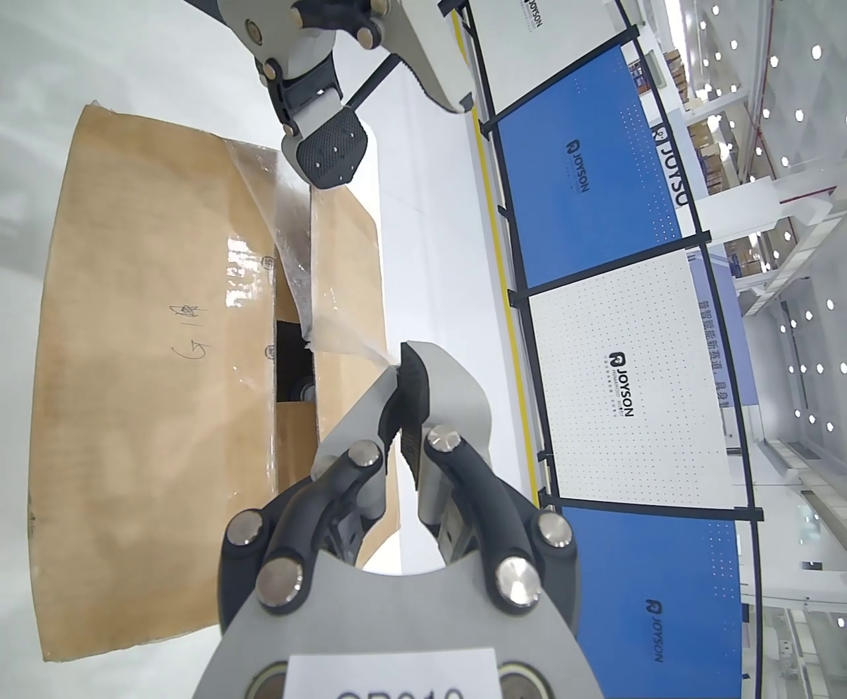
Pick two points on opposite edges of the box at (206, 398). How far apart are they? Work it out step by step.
True size ≈ 30.6 cm
Endpoints: (183, 633), (232, 143)
Size in the image = √((232 − 183)² + (633 − 143)²) = 492 px
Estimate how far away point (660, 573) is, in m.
1.783
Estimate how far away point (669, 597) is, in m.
1.743
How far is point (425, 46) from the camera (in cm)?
11.3
